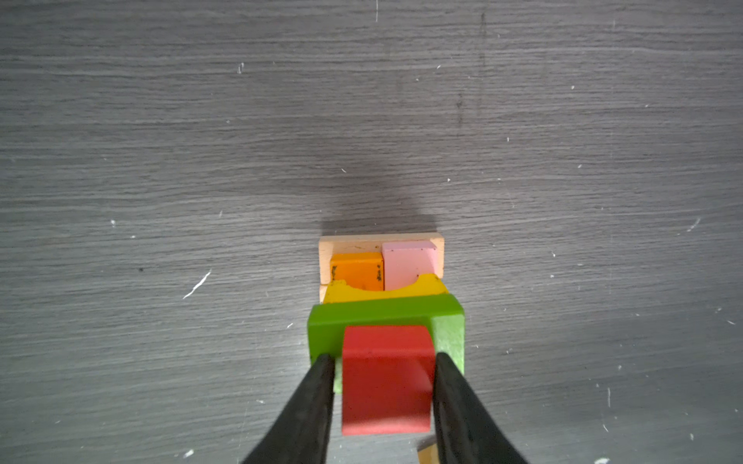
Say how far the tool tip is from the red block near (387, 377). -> 0.013 m.
